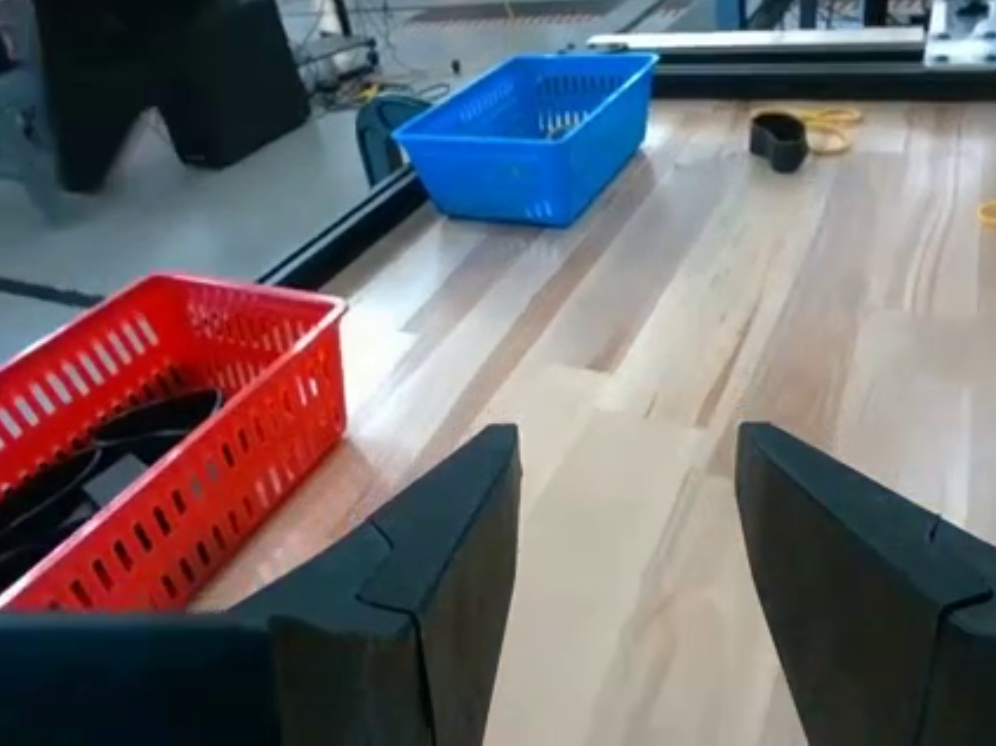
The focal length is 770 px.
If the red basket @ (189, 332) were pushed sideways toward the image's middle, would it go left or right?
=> Right.
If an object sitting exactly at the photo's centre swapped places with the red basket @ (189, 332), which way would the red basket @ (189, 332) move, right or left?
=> Right.
